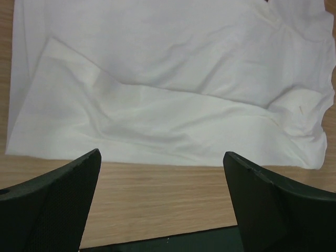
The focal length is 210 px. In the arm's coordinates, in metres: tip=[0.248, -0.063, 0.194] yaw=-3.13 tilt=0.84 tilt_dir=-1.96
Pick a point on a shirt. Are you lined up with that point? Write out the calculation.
Shirt: pixel (168, 89)
Where the gripper would land if it went straight down: (116, 125)
Error right in the picture ≈ 0.085 m
Error up in the picture ≈ 0.057 m
Picture right, in the arm's axes = (cos(yaw), sin(yaw)) = (cos(-3.13), sin(-3.13)) = (-1.000, -0.012)
Picture up, in the arm's axes = (-sin(yaw), cos(yaw)) = (0.012, -1.000)
Move = error right × picture right + error up × picture up = 0.085 × (-1.000, -0.012) + 0.057 × (0.012, -1.000) = (-0.084, -0.058) m
Goal = tip + move = (0.248, -0.063) + (-0.084, -0.058) = (0.164, -0.121) m
Distance to move = √((-0.084)² + (-0.058)²) = 0.102 m
Lined up (within 0.02 m)? 0.102 ≥ 0.02, so no
